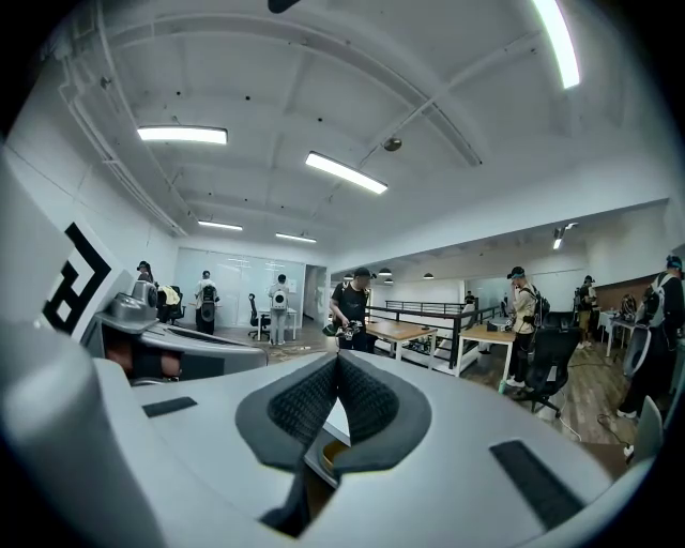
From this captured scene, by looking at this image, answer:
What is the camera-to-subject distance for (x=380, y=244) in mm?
3836

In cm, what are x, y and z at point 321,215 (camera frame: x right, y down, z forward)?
(-55.9, -164.5, 455.7)

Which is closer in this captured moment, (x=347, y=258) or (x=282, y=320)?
(x=282, y=320)

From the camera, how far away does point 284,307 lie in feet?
11.586

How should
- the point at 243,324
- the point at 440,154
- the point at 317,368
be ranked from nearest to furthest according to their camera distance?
the point at 317,368, the point at 440,154, the point at 243,324

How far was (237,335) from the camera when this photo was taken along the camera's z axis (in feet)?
11.571

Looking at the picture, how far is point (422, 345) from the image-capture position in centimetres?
284.8

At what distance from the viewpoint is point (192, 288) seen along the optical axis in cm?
370.8

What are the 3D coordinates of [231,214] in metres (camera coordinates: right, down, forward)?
(-3.322, -1.749, 4.234)

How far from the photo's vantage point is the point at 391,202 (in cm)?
352.9

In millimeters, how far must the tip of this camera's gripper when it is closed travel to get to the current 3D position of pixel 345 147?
2986

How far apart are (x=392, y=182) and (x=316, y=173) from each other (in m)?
1.531

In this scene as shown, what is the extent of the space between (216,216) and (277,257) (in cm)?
240.5

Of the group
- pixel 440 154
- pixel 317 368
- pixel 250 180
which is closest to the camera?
pixel 317 368

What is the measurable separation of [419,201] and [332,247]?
3612 millimetres

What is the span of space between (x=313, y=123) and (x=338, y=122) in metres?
0.369

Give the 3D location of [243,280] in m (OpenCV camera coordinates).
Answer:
(-2.962, 0.277, 4.491)

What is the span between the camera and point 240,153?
2.240 m

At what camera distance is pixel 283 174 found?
292.0 cm

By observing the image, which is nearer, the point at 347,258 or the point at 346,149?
the point at 346,149

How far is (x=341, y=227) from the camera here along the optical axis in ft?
17.220

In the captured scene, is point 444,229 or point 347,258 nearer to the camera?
point 444,229

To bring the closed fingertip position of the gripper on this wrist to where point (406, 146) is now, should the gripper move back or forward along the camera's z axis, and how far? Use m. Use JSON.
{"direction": "forward", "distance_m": 1.937}

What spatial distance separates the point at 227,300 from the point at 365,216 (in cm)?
467.7

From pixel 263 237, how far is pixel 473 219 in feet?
18.118

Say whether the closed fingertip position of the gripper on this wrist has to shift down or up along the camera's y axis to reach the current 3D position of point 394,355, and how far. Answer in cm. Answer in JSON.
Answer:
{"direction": "down", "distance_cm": 160.3}

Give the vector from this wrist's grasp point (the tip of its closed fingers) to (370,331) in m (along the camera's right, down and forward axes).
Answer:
(0.468, 0.858, 2.261)
